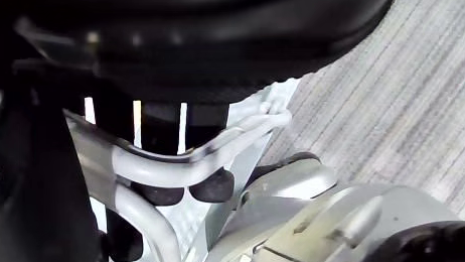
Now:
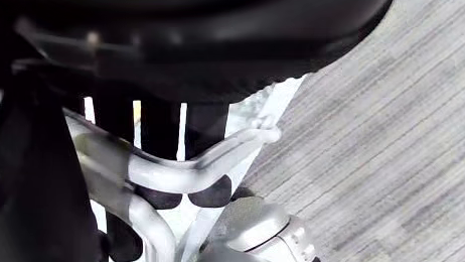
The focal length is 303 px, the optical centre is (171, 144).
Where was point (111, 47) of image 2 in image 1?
on the gripper
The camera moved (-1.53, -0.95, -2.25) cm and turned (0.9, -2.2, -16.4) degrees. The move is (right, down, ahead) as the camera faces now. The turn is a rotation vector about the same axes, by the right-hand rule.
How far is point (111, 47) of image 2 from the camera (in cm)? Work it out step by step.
In image 1: it moves with the camera, so can't triangulate
Estimated depth ≈ 4.9 cm
